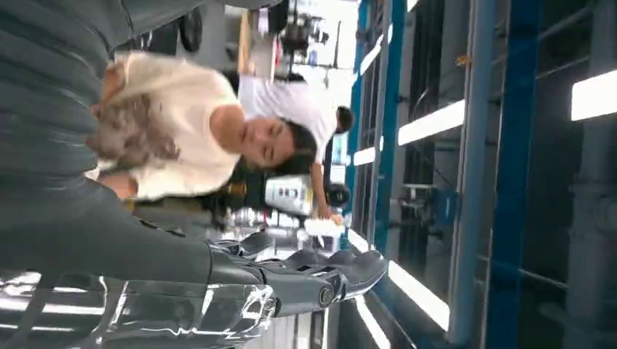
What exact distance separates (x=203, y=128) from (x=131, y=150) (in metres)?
0.23

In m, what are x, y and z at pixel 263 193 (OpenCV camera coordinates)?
(-0.326, 0.115, 2.234)

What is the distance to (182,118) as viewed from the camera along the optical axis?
976 millimetres

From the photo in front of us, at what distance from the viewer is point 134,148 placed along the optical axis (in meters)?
0.97

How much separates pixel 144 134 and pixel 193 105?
17.6 cm

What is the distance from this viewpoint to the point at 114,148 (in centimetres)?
96.6

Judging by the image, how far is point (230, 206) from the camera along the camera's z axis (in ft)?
7.30

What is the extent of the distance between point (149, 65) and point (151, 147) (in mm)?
248

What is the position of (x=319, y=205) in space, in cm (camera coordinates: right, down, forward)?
(7.0, 20.3, 224.0)

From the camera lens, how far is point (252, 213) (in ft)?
7.41

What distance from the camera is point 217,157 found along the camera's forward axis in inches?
40.72

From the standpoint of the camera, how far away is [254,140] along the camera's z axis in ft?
3.14

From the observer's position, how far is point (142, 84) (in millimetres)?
947

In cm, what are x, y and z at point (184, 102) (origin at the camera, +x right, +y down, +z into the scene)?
(-38.9, -23.3, 97.8)

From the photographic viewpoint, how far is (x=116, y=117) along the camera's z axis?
949mm

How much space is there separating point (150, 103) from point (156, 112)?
0.03m
